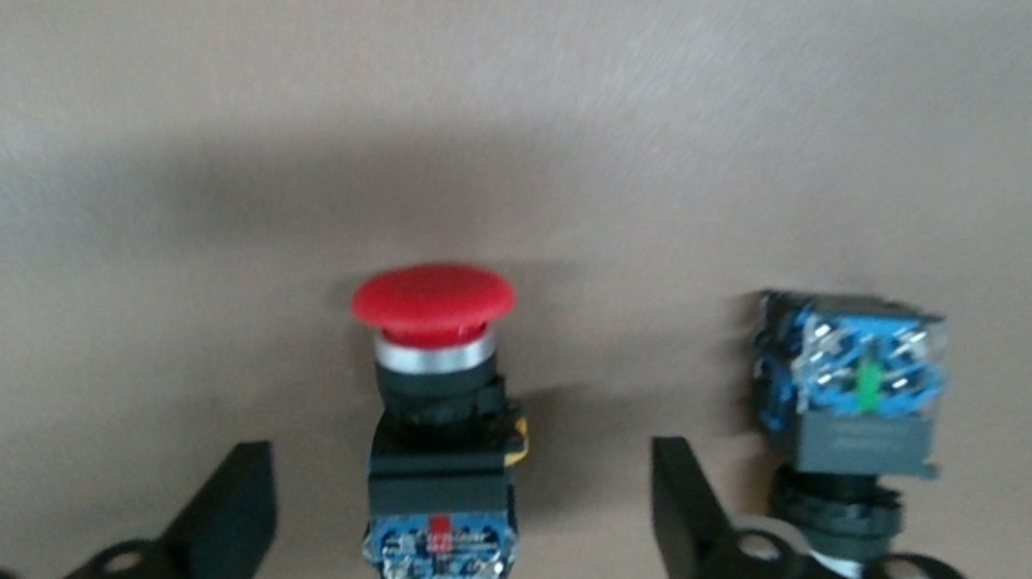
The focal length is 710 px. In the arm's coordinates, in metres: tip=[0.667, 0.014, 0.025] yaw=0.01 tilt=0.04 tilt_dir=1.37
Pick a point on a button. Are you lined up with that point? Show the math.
Button: pixel (435, 439)
Where the gripper would land: (462, 457)
Error right in the picture ≈ -0.007 m
Error up in the picture ≈ 0.004 m
Picture right, in the arm's axes = (cos(yaw), sin(yaw)) = (cos(0.01), sin(0.01)) = (1.000, 0.010)
Picture up, in the arm's axes = (-sin(yaw), cos(yaw)) = (-0.010, 1.000)
Move = error right * picture right + error up * picture up = -0.007 * (1.000, 0.010) + 0.004 * (-0.010, 1.000) = (-0.007, 0.004) m
New position = tip + move = (0.667, 0.014) + (-0.007, 0.004) = (0.660, 0.018) m
Length of the move = sqrt((-0.007)^2 + 0.004^2) = 0.008 m
Lined up (within 0.02 m)? 0.008 < 0.02, so yes
